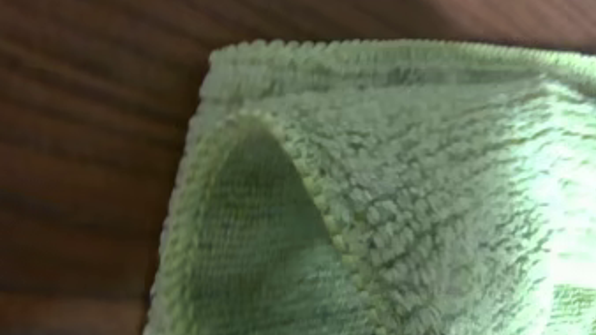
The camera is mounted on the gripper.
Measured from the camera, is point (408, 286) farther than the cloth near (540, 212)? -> no
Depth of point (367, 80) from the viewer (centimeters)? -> approx. 12.8 cm
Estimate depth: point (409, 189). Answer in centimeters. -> approx. 9.9 cm
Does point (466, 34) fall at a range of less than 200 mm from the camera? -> yes
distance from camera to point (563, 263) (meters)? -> approx. 0.142 m
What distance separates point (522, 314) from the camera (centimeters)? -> approx. 12.2 cm
